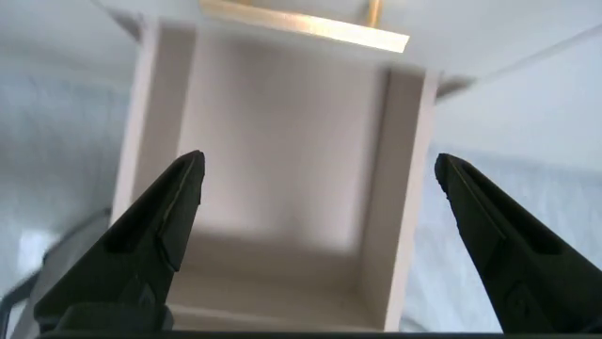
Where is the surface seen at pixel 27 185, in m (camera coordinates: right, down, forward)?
(-0.727, 0.048, 0.815)

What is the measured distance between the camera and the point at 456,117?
50.7 centimetres

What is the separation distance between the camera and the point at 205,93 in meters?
0.50

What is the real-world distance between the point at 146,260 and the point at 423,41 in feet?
0.90

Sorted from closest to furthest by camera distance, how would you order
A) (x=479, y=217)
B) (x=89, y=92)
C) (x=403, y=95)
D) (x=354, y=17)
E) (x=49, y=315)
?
(x=49, y=315)
(x=479, y=217)
(x=354, y=17)
(x=403, y=95)
(x=89, y=92)

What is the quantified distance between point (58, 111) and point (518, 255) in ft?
3.39

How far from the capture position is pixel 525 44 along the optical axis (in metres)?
0.25

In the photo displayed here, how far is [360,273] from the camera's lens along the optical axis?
488mm

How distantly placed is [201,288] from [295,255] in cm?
15.0

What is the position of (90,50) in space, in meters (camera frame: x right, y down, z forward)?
(-0.282, -0.159, 0.412)

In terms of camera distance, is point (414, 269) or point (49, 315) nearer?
point (49, 315)

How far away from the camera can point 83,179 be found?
82.2cm

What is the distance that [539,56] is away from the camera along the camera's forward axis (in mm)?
262

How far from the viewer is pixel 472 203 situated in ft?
0.33

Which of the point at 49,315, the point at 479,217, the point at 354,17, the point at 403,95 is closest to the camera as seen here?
the point at 49,315

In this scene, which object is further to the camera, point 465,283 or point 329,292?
point 465,283

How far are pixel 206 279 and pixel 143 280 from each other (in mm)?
430

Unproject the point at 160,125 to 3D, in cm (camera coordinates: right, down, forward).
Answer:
(-18.3, -5.6, 40.2)

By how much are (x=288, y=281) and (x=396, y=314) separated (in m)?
0.18

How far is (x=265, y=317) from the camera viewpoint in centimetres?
38.3

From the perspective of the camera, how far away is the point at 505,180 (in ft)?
2.98

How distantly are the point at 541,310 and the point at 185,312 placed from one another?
0.38m

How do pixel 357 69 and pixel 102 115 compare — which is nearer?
pixel 357 69
